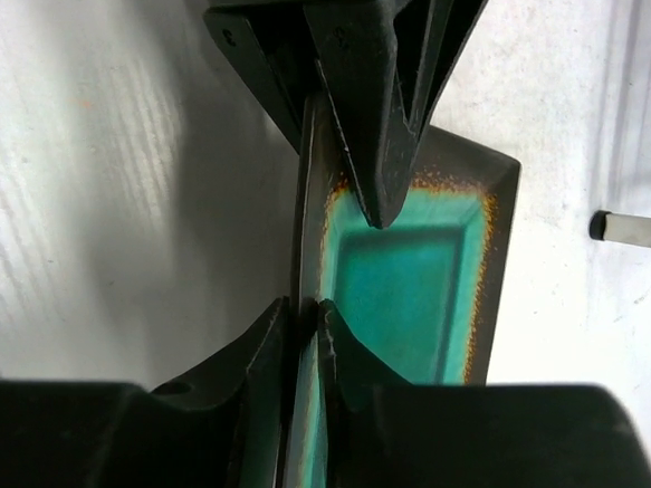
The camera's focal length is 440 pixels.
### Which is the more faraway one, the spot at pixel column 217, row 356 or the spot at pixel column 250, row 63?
spot at pixel column 250, row 63

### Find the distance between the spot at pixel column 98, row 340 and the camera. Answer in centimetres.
17.3

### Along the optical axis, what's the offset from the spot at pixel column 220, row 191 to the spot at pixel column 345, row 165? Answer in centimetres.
-4.4

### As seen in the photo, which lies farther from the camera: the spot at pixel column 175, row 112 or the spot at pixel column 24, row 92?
spot at pixel column 175, row 112

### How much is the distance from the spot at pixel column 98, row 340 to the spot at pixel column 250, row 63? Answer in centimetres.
12.3

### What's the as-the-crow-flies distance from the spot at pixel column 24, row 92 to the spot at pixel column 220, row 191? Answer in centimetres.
7.5

